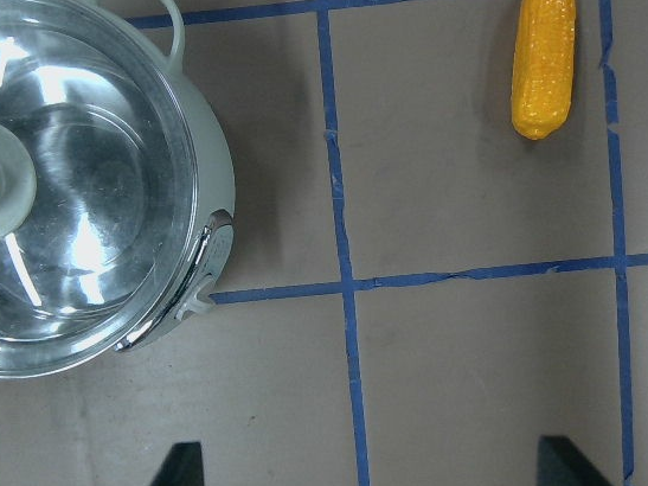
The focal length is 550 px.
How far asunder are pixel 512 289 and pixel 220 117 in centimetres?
28.6

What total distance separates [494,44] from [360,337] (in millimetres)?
269

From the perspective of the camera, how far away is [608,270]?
0.463m

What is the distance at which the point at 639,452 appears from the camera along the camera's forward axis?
0.472 meters

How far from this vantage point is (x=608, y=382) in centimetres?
46.9

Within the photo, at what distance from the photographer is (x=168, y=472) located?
4.99 inches

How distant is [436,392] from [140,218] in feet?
0.929

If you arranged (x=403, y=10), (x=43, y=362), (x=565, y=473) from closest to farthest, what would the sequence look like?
1. (x=565, y=473)
2. (x=43, y=362)
3. (x=403, y=10)

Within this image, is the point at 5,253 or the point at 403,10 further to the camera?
the point at 403,10

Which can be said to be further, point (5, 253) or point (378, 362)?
point (378, 362)

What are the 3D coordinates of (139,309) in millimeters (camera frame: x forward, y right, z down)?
(335, -113, 41)

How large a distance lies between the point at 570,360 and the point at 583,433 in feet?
0.216

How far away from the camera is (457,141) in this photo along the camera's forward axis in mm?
458

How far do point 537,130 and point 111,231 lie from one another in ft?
1.086

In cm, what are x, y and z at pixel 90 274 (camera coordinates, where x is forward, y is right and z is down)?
(38.1, -16.2, 2.2)

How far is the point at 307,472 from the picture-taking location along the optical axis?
18.82 inches

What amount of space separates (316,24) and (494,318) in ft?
0.946

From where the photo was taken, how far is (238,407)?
475mm

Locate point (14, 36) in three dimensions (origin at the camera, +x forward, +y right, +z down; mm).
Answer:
(344, -193, -129)

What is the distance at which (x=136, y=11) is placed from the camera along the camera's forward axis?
455mm

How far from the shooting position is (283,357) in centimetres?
47.2

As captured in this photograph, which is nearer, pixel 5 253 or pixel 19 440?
pixel 5 253

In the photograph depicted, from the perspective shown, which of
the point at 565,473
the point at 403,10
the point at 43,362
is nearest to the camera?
the point at 565,473
